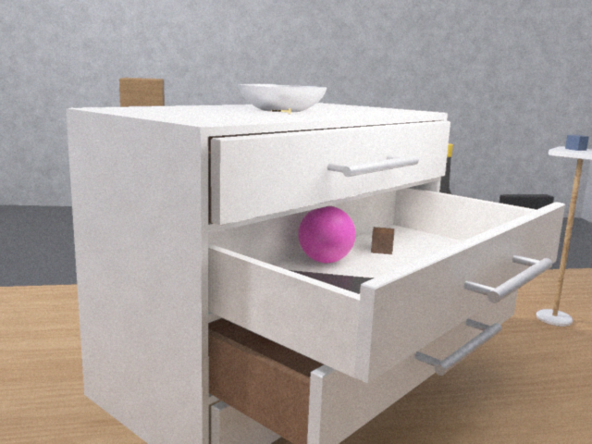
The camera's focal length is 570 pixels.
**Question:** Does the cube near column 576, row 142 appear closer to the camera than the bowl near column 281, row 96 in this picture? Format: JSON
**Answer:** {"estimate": false}

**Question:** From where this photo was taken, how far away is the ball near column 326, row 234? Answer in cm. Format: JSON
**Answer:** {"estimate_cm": 62.7}

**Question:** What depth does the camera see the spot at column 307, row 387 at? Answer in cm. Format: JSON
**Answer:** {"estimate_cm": 45.5}

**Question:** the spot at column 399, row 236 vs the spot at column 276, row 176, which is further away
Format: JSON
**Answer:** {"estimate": "spot at column 399, row 236"}

